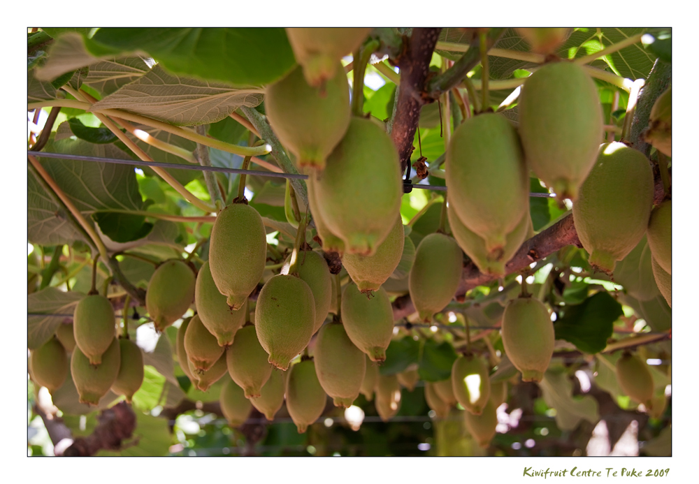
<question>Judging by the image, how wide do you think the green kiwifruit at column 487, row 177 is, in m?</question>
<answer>Roughly 0.041 metres.</answer>
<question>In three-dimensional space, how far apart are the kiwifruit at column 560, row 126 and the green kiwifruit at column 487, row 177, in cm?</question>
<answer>Around 4.6 centimetres.</answer>
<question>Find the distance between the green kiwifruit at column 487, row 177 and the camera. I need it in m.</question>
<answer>About 0.412 metres.</answer>
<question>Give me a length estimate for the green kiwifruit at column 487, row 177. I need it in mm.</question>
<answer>About 68 millimetres, I think.</answer>
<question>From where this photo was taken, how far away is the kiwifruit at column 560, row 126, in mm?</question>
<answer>Looks like 416 millimetres.</answer>
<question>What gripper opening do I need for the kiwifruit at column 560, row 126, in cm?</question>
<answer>Something like 4.2 centimetres.</answer>
